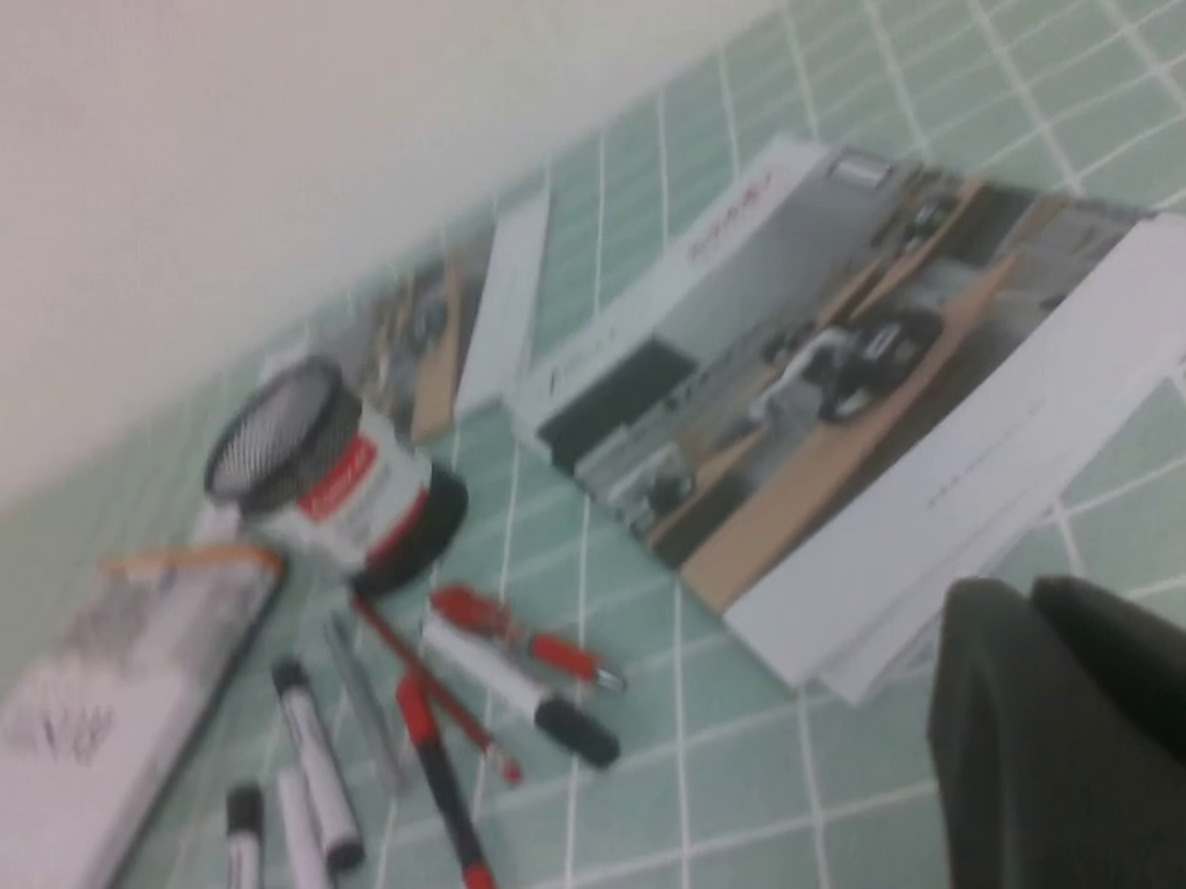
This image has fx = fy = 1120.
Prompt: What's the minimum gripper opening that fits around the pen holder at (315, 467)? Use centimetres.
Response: It's about 7.7 centimetres across.

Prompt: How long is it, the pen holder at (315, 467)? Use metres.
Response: It measures roughly 0.123 metres.

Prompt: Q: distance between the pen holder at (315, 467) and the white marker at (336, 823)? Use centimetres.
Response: Somewhere around 16.1 centimetres.

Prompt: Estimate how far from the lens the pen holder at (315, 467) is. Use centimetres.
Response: The pen holder at (315, 467) sits about 52.8 centimetres away.

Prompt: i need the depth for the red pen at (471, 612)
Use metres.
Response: 0.508 metres from the camera.

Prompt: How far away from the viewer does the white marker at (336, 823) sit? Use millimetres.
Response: 470 millimetres or so.

